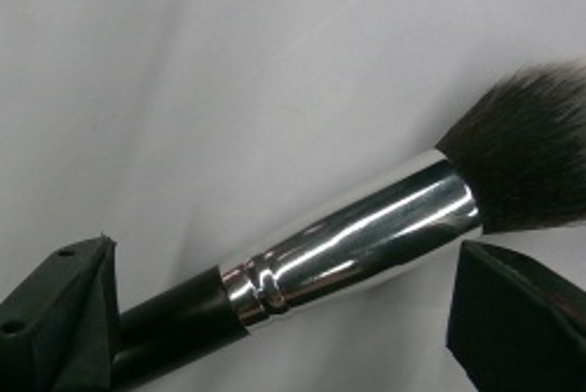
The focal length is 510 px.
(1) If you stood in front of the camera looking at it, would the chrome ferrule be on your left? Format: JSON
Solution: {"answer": "yes"}
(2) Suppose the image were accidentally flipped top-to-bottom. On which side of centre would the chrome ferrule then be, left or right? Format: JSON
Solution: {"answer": "right"}
